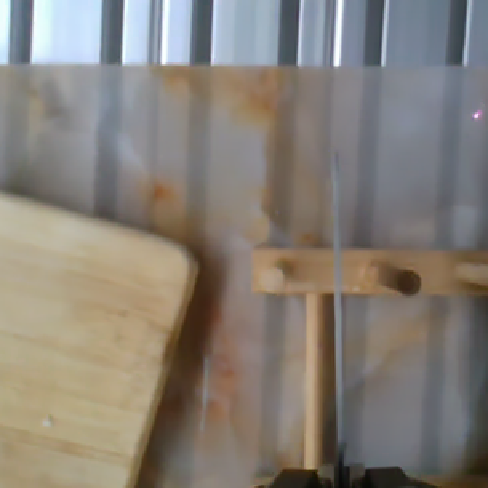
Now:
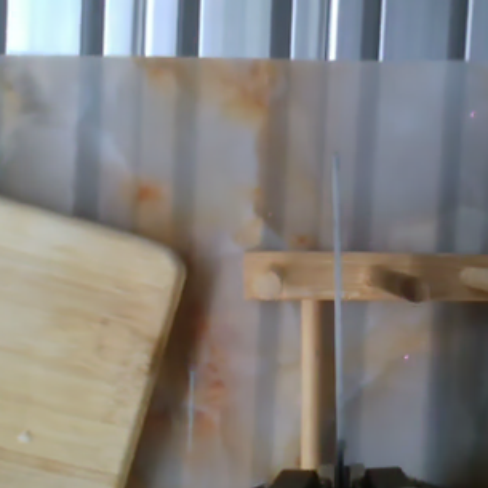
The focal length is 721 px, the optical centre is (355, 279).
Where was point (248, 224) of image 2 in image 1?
[256, 222]
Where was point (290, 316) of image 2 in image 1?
[295, 308]
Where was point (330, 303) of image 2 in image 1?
[331, 298]
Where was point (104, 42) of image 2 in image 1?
[123, 51]
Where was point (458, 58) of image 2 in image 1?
[456, 63]
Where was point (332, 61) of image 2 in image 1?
[336, 67]
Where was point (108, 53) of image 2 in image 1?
[126, 62]
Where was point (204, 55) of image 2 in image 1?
[215, 62]
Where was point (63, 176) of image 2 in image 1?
[84, 178]
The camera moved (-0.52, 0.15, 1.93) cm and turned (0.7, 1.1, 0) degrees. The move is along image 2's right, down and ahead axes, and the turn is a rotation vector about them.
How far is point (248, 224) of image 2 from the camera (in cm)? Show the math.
Same point in image 1: (256, 222)
Lens distortion: small
Corrected for the turn = (256, 222) rotated by (-0.7, -1.1, 0) degrees = (242, 231)
Parallax in y = 231 - 224 = 7 px, too small to triangulate
Depth ≈ 32.1 cm
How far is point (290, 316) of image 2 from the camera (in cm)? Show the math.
Same point in image 1: (295, 308)
Lens distortion: small
Corrected for the turn = (295, 308) rotated by (-0.7, -1.1, 0) degrees = (281, 317)
Parallax in x = 281 - 290 = -9 px, too small to triangulate
Depth ≈ 32.5 cm
